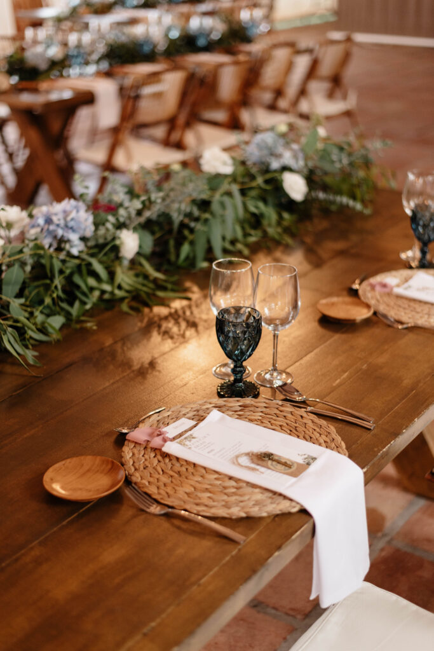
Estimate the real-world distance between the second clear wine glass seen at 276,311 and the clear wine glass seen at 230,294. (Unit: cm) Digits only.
10.5

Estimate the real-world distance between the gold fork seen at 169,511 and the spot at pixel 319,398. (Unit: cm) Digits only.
40.5

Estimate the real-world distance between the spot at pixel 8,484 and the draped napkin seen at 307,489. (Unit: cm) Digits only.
44.8

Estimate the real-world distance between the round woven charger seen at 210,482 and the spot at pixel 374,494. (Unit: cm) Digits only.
113.0

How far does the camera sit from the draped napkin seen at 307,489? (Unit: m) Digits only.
1.602

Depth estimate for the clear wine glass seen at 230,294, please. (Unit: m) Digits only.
1.974

